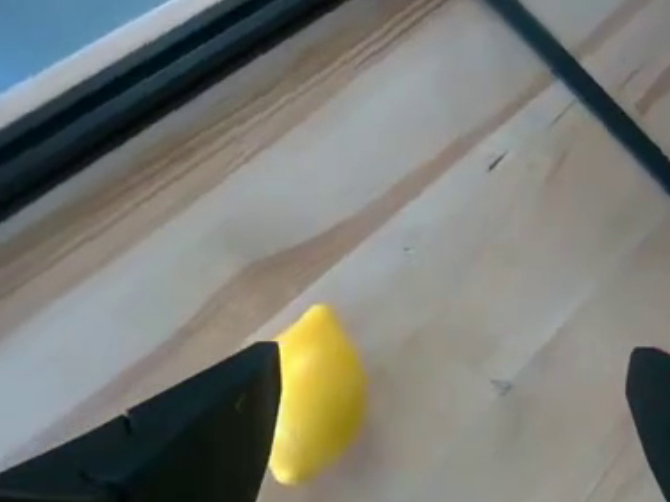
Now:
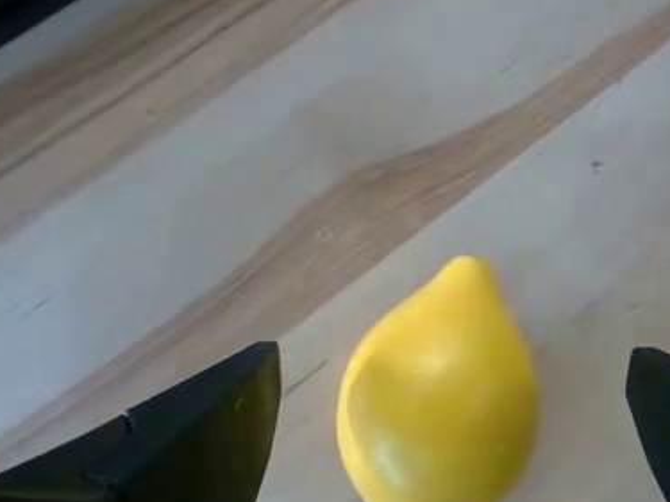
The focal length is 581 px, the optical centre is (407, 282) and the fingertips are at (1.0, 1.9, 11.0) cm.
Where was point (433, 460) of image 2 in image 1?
[301, 419]
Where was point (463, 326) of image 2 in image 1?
[320, 346]
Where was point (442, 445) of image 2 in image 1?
[307, 411]
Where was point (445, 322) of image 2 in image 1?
[308, 344]
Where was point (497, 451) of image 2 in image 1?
[342, 415]
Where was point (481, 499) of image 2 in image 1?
[333, 446]
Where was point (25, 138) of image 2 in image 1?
[45, 256]
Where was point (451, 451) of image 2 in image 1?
[312, 413]
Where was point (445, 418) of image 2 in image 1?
[308, 396]
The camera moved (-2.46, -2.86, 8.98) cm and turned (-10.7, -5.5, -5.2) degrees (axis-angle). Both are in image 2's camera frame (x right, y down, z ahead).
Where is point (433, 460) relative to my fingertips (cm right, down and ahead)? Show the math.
In image 1: (301, 419)
Lens distortion: small
With the camera's turn undone = (301, 419) rotated by (10.7, 5.5, 5.2) degrees = (353, 300)
Shift in y = 300 - 460 = -160 px
Pixels from centre = 300 - 282 = 18 px
Depth = (focal length * move down - pixels from centre * move ahead) / shift = (581 * (-2.86) - 18 * 8.98) / (-160) = (-1661.66 - 161.64) / (-160) = -1823.3 / (-160) = 11.4 cm
Right of the camera = (x - centre x) * depth / focal length = (433 - 407) * 11.4 / 581 = 0.5 cm
Down from the camera = (y - centre y) * depth / focal length = (460 - 282) * 11.4 / 581 = 3.5 cm
Offset = (right, down, depth) - fingertips = (0.5, 3.5, 11.4) - (1.0, 1.9, 11.0) = (-0.5, 1.6, 0.4) cm
Between the fingers? maybe
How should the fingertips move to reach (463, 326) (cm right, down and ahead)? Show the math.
In image 1: (320, 346)
Lens distortion: small
With the camera's turn undone = (320, 346) rotated by (10.7, 5.5, 5.2) degrees = (376, 232)
Shift in y = 232 - 326 = -94 px
Pixels from centre = 232 - 282 = -50 px
Depth = (focal length * move down - pixels from centre * move ahead) / shift = (581 * (-2.86) - (-50) * 8.98) / (-94) = (-1661.66 - (-449)) / (-94) = -1212.66 / (-94) = 12.9 cm
Right of the camera = (x - centre x) * depth / focal length = (463 - 407) * 12.9 / 581 = 1.2 cm
Down from the camera = (y - centre y) * depth / focal length = (326 - 282) * 12.9 / 581 = 1.0 cm
Offset = (right, down, depth) - fingertips = (1.2, 1.0, 12.9) - (1.0, 1.9, 11.0) = (0.2, -0.9, 1.9) cm
Between the fingers? no
